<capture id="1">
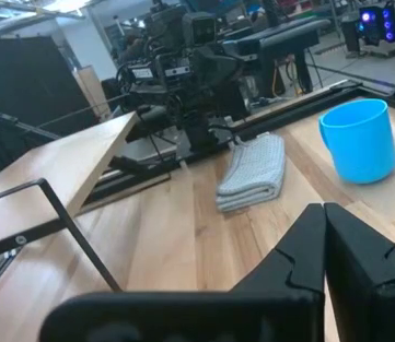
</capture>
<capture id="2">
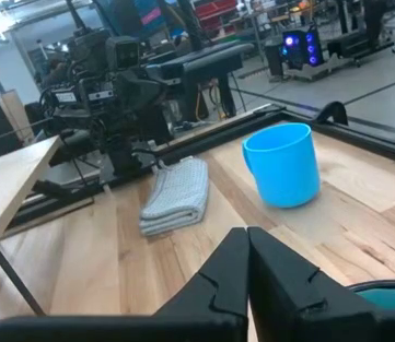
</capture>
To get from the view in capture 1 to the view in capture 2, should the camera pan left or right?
Right
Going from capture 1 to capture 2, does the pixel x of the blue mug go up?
No
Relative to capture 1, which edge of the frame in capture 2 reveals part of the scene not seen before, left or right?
Right
